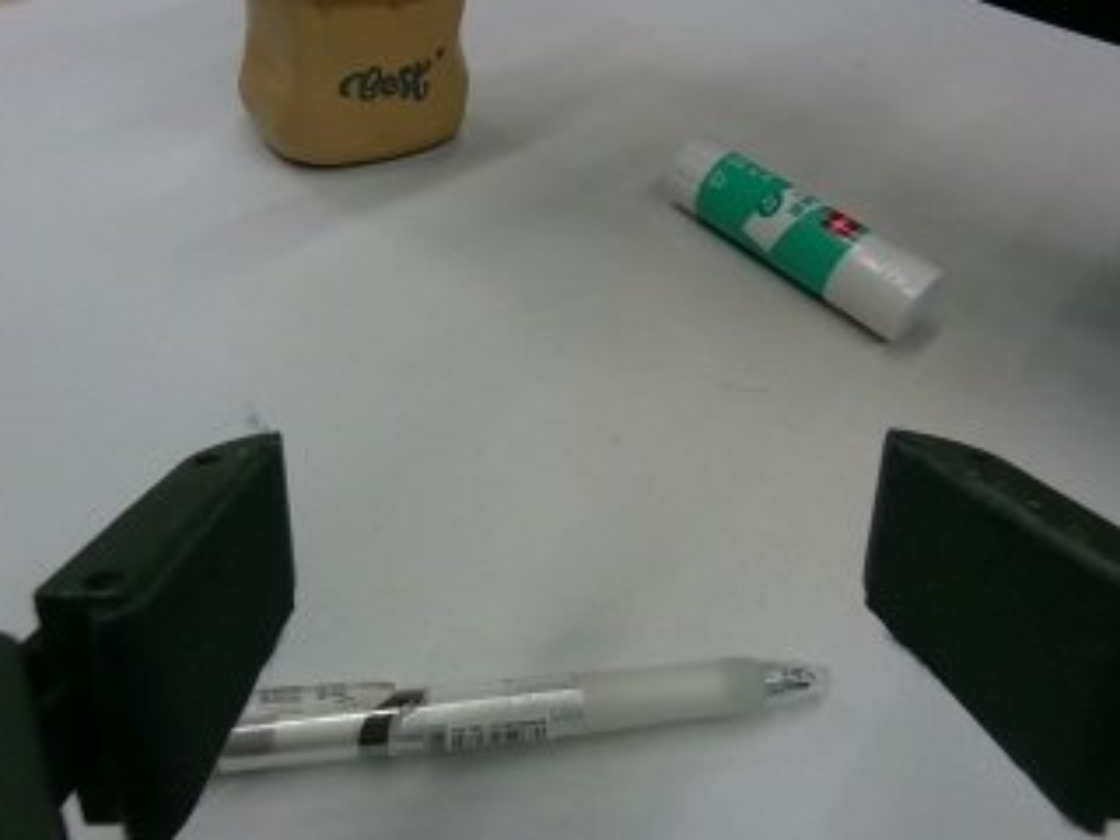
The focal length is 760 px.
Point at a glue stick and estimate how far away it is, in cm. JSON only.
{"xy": [803, 239], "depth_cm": 24.4}
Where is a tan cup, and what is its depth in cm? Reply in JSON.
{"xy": [355, 82], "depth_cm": 25.5}
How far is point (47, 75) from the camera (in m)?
0.310
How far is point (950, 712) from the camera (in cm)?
16.3
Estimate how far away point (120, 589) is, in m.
0.064
